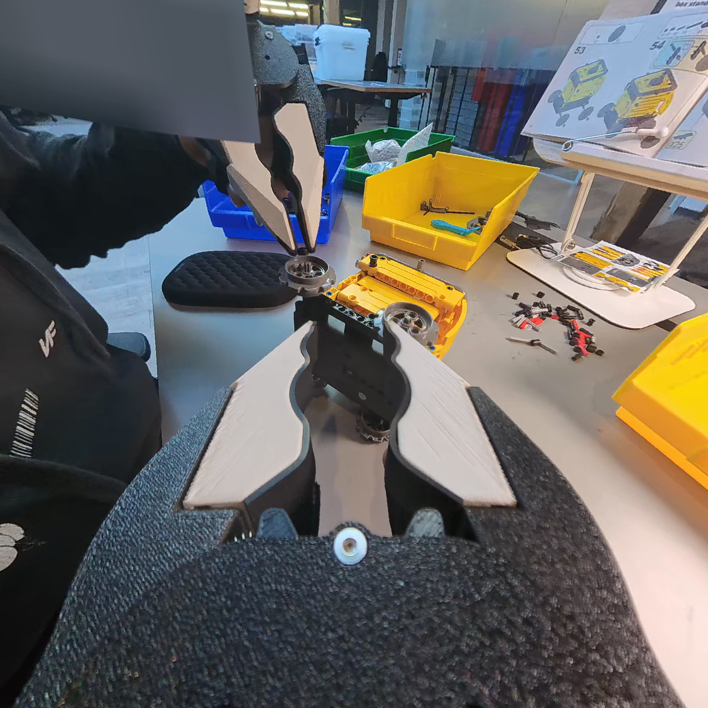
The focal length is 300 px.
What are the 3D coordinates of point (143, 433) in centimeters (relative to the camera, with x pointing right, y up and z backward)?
(-16.2, -6.1, -22.9)

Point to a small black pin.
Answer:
[302, 251]

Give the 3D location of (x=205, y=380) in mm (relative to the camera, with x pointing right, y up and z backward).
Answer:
(-151, -27, -303)

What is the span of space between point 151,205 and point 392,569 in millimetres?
372

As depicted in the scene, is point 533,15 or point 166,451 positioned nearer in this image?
point 166,451

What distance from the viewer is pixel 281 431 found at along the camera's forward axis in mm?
78

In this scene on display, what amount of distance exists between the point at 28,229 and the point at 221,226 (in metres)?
0.263

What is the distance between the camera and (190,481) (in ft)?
0.216

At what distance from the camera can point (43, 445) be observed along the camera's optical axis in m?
0.160

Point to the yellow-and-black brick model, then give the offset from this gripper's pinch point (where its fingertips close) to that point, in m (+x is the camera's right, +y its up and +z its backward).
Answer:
[402, 287], offset (0.039, 0.039, -0.086)

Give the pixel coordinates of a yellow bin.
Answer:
(440, 214)

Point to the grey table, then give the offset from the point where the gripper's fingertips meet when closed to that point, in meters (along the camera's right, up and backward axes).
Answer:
(536,421), offset (0.171, -0.078, -0.126)

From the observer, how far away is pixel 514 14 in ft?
11.464

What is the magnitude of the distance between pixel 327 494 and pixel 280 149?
252mm

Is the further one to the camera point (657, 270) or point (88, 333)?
point (657, 270)

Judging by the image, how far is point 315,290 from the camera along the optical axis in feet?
0.641

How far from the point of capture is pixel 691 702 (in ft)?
0.510

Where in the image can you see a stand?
[585,203]

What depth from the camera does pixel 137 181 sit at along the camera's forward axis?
278mm

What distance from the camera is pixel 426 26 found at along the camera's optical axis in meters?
4.480

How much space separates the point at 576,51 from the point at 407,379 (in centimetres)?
58.4

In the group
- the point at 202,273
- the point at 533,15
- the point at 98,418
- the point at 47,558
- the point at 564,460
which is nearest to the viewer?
the point at 47,558

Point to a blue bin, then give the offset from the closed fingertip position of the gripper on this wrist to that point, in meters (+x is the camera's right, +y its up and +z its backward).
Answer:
[237, 222], offset (-0.198, 0.210, -0.354)
